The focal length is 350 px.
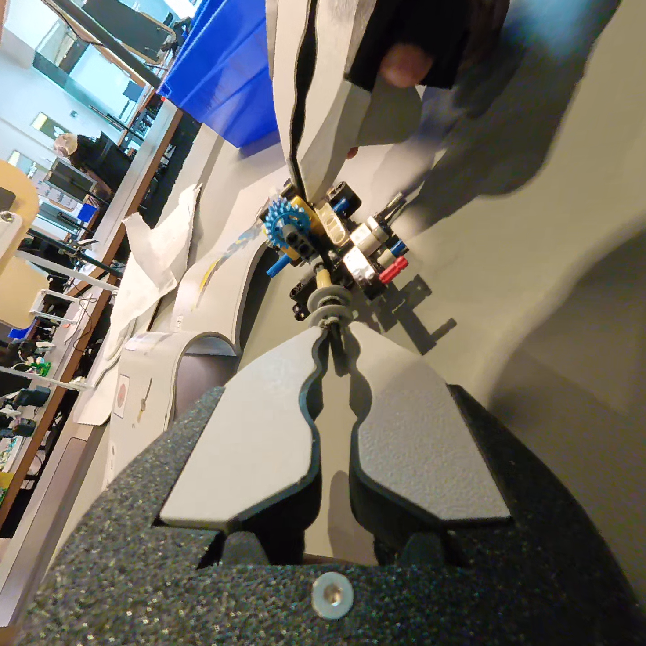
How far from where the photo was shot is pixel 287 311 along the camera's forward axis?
0.799ft

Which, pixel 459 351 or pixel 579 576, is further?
pixel 459 351

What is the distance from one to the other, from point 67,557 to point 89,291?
2.067 meters

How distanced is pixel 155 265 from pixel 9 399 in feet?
6.360

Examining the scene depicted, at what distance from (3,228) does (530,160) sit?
544 millimetres

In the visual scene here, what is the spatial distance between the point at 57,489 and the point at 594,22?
60.9 cm

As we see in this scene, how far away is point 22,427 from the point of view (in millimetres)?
1332

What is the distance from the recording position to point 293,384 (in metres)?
0.095

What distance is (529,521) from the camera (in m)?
0.058

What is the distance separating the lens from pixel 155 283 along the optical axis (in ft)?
1.437

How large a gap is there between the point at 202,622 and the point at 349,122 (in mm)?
173

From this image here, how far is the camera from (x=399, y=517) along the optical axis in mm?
63

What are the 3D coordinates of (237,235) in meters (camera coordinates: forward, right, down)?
(0.355, -0.081, -0.081)

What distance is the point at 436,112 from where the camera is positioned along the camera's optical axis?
22.5cm

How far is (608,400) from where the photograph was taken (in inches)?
3.91

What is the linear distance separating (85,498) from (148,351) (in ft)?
0.649

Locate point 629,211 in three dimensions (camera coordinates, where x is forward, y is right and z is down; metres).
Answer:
(0.121, 0.105, -0.037)

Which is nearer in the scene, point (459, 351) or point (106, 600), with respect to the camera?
point (106, 600)

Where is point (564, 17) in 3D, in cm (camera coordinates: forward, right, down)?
(18.5, 12.0, -14.9)

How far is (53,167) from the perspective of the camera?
3232mm
